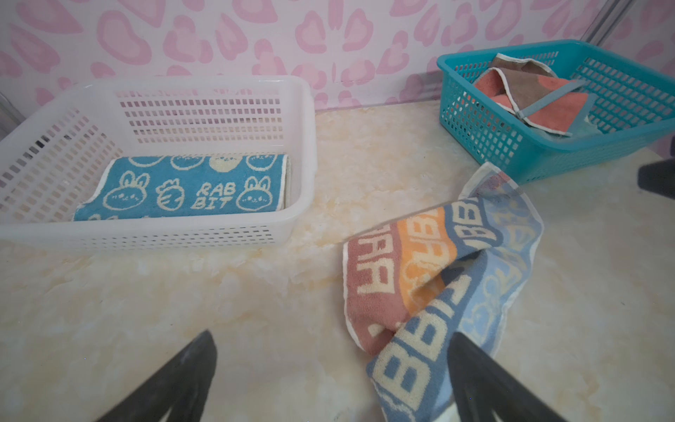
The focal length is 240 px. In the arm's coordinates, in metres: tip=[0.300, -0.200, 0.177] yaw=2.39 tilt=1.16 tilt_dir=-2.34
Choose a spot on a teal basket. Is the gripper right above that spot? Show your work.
Teal basket: at (519, 147)
Going straight down, the gripper lands at: (321, 389)
Error right in the image ≈ 0.266 m
Error up in the image ≈ 0.244 m
Image right, in the arm's axes = (cos(yaw), sin(yaw)) = (cos(2.39), sin(2.39)) = (-0.731, 0.683)
Image up, in the arm's axes = (-sin(yaw), cos(yaw)) = (-0.683, -0.731)
Move = error right · image right + error up · image up = 0.266 · (-0.731, 0.683) + 0.244 · (-0.683, -0.731) = (-0.361, 0.003) m
Goal = tip + move = (0.300, -0.200) + (-0.361, 0.003) = (-0.061, -0.197) m
Length of the move = √((-0.361)² + 0.003²) = 0.361 m
Lined up (within 0.02 m)? 0.361 ≥ 0.02, so no
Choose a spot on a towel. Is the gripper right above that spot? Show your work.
Towel: at (179, 185)
Going straight down, the gripper lands at: (321, 389)
Error right in the image ≈ -0.209 m
Error up in the image ≈ 0.226 m
Image right, in the arm's axes = (cos(yaw), sin(yaw)) = (cos(2.39), sin(2.39)) = (-0.731, 0.683)
Image up, in the arm's axes = (-sin(yaw), cos(yaw)) = (-0.683, -0.731)
Move = error right · image right + error up · image up = -0.209 · (-0.731, 0.683) + 0.226 · (-0.683, -0.731) = (-0.002, -0.308) m
Goal = tip + move = (0.300, -0.200) + (-0.002, -0.308) = (0.298, -0.508) m
Length of the move = √((-0.002)² + (-0.308)²) = 0.308 m
Lined up (within 0.02 m)? 0.308 ≥ 0.02, so no
